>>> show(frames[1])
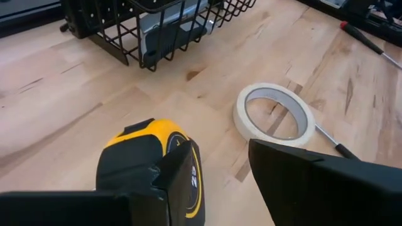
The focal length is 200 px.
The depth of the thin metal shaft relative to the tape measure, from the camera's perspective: farther.
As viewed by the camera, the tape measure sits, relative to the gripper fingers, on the left.
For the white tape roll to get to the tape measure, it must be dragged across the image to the left.
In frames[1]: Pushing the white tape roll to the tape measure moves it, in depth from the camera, closer
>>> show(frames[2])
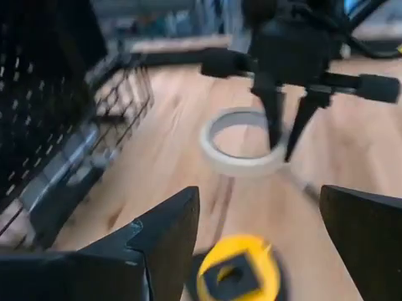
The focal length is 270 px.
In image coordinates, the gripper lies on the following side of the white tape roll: right.
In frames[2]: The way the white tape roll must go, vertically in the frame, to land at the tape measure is down.
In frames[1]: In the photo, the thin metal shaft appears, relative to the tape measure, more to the right.
